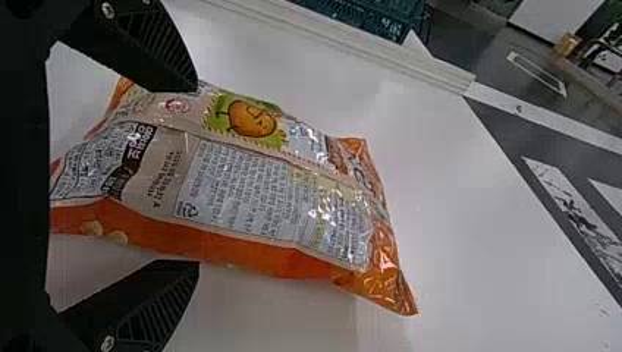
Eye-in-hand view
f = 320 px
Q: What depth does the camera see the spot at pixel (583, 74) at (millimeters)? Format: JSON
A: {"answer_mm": 6259}
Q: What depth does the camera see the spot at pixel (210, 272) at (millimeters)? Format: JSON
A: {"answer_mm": 202}
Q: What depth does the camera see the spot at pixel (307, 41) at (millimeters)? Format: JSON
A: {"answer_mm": 543}
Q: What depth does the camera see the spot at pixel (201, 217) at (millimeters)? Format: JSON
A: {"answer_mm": 174}
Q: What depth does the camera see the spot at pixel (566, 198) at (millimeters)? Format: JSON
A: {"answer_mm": 2285}
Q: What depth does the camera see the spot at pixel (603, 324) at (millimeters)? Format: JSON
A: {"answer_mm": 299}
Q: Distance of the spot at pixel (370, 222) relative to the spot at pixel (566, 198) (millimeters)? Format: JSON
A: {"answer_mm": 2732}
